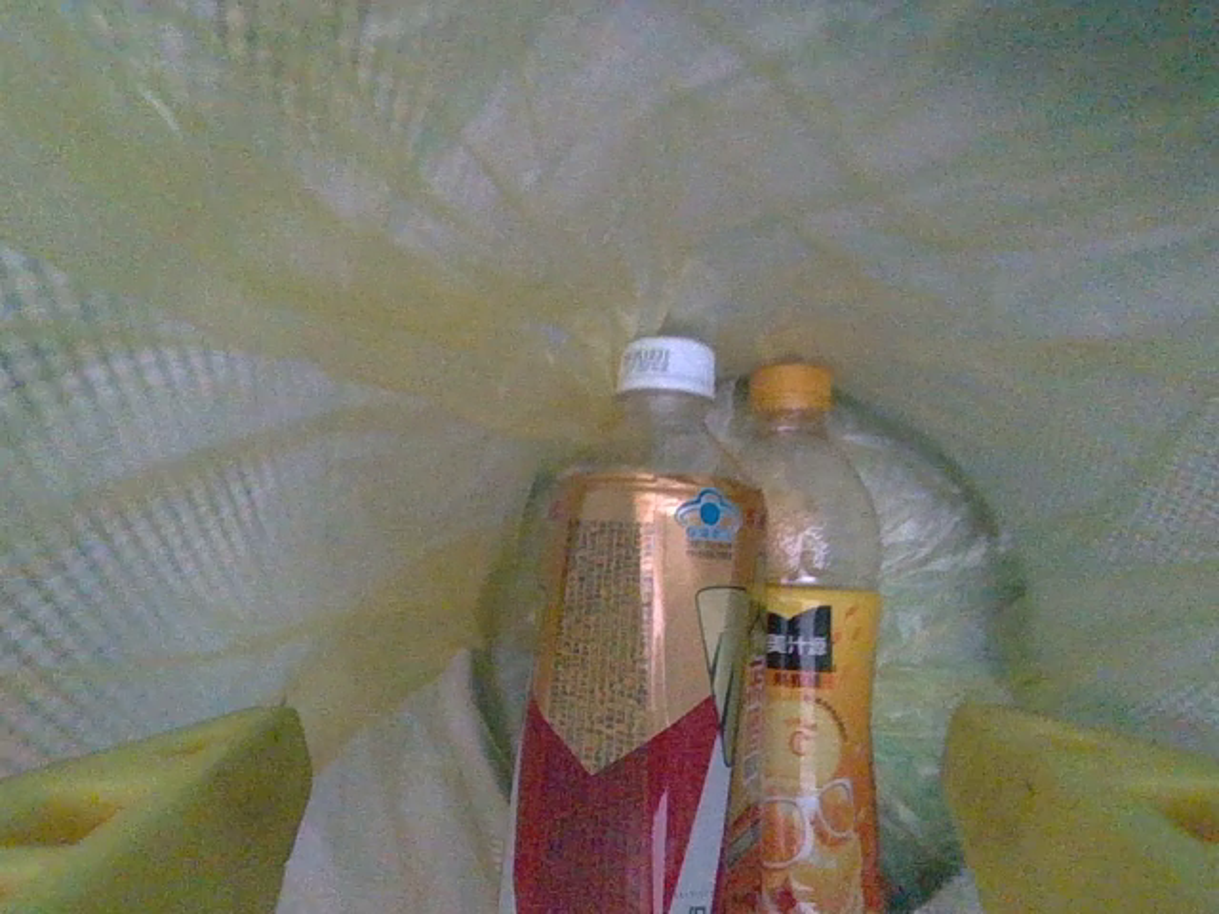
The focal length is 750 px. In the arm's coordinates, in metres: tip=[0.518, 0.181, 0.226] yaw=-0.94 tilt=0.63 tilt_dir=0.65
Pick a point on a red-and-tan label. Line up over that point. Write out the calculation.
Red-and-tan label: at (619, 707)
Spot straight below the gripper: (628, 667)
Error right in the picture ≈ -0.002 m
Error up in the picture ≈ -0.010 m
Picture right, in the arm's axes = (cos(yaw), sin(yaw)) = (cos(-0.94), sin(-0.94)) = (0.590, -0.808)
Picture up, in the arm's axes = (-sin(yaw), cos(yaw)) = (0.808, 0.590)
Move = error right · picture right + error up · picture up = -0.002 · (0.590, -0.808) + (-0.010) · (0.808, 0.590) = (-0.009, -0.004) m
Target = tip + move = (0.518, 0.181) + (-0.009, -0.004) = (0.509, 0.177) m
Distance to move = √((-0.009)² + (-0.004)²) = 0.010 m
Already lined up (within 0.02 m)? 0.010 < 0.02, so yes
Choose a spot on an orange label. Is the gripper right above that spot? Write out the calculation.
Orange label: at (810, 726)
Spot straight below the gripper: (628, 667)
Error right in the picture ≈ 0.056 m
Error up in the picture ≈ -0.023 m
Picture right, in the arm's axes = (cos(yaw), sin(yaw)) = (cos(-0.94), sin(-0.94)) = (0.590, -0.808)
Picture up, in the arm's axes = (-sin(yaw), cos(yaw)) = (0.808, 0.590)
Move = error right · picture right + error up · picture up = 0.056 · (0.590, -0.808) + (-0.023) · (0.808, 0.590) = (0.014, -0.059) m
Target = tip + move = (0.518, 0.181) + (0.014, -0.059) = (0.532, 0.122) m
Distance to move = √(0.014² + (-0.059)²) = 0.061 m
Lined up (within 0.02 m)? 0.061 ≥ 0.02, so no
